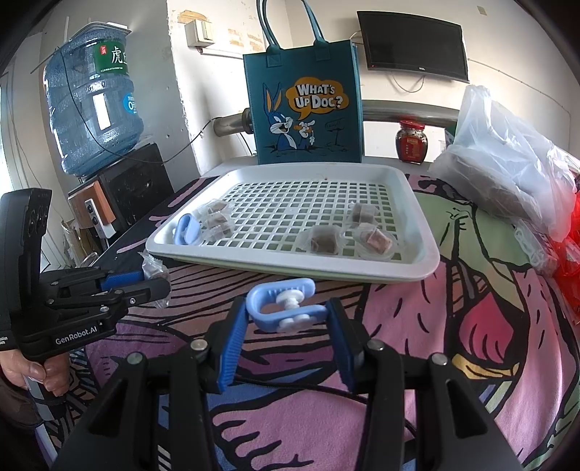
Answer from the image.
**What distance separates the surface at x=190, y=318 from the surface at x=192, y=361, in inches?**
They're about 5.2 inches apart.

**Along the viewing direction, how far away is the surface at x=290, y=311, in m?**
Approximately 0.107 meters.

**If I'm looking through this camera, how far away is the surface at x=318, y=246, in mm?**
It's about 210 millimeters away.

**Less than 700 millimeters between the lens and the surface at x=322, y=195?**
Yes.

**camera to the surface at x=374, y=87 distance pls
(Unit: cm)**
I'd estimate 113.6 centimeters.

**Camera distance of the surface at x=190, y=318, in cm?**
The surface at x=190, y=318 sits about 18.4 centimeters away.

